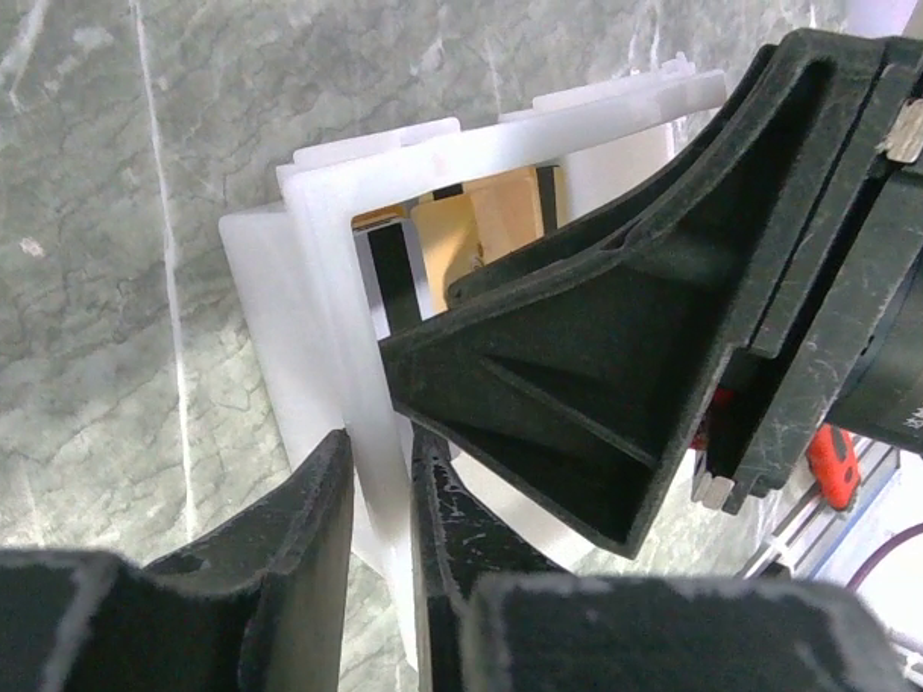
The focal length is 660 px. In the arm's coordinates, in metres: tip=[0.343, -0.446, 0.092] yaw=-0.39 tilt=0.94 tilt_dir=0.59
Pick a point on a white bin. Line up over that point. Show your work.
White bin: pixel (316, 258)
Spot straight below the gripper: (294, 409)
Gap right in the image ~ -0.022 m (measured in the arm's xy plane; from this camera angle, the point appears right of the landing spot)
Gap up in the image ~ 0.042 m
Image right, in the arm's axes = (cos(yaw), sin(yaw)) = (cos(-0.39), sin(-0.39)) = (0.925, -0.380)
Image up, in the arm's axes = (-sin(yaw), cos(yaw)) = (0.380, 0.925)
Move = gap right * image right + gap up * image up = -0.022 * (0.925, -0.380) + 0.042 * (0.380, 0.925) = (-0.004, 0.047) m
Target = tip + move = (0.343, -0.446) + (-0.004, 0.047) = (0.339, -0.399) m
Distance to move = sqrt((-0.004)**2 + 0.047**2) = 0.047 m
Already lined up (within 0.02 m)? 0.047 >= 0.02, so no
